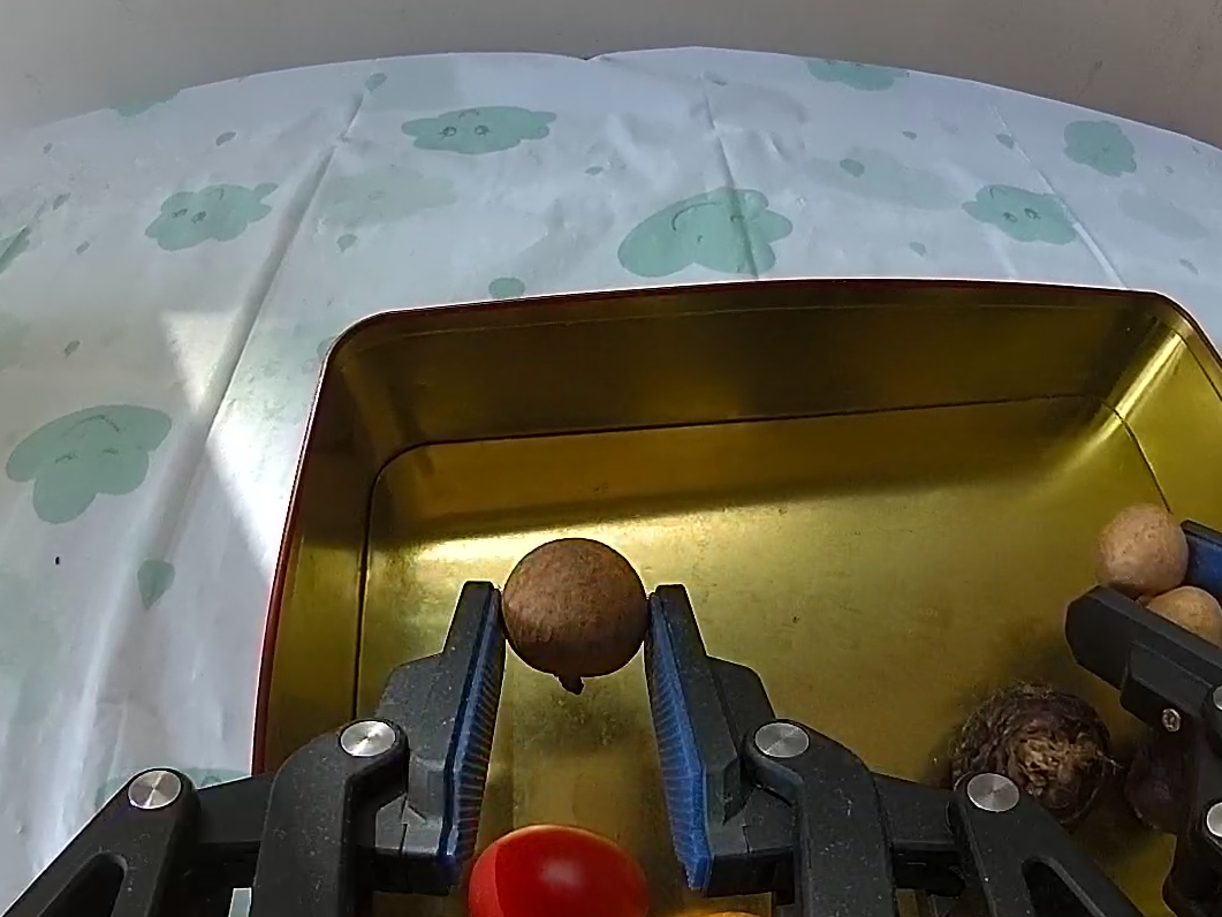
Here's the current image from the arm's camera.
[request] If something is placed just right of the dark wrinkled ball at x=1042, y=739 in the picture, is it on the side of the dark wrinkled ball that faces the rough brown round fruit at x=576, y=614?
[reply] no
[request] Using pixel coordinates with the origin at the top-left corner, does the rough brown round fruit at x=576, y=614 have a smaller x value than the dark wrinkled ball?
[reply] yes
